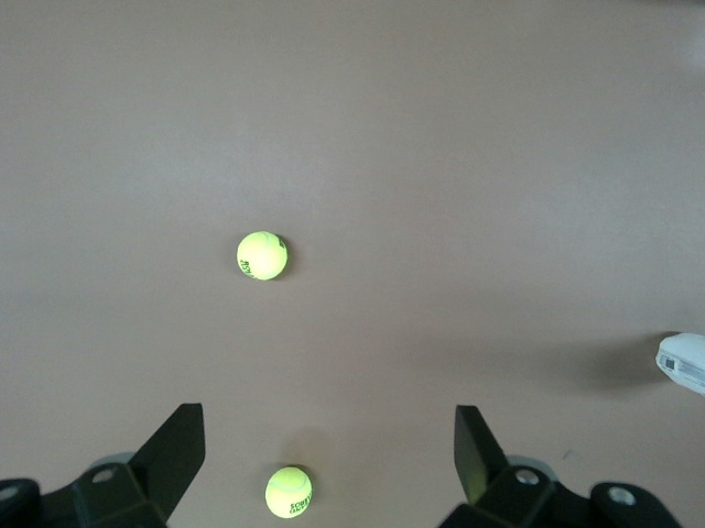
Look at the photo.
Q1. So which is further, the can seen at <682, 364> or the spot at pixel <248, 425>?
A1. the spot at pixel <248, 425>

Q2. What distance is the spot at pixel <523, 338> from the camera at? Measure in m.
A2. 0.631 metres

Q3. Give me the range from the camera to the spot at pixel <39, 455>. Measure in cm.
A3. 68.0 centimetres

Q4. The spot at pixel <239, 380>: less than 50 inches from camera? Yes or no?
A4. yes

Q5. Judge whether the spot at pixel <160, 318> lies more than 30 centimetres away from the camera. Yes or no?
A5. yes

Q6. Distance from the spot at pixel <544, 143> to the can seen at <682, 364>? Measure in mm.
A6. 350 millimetres

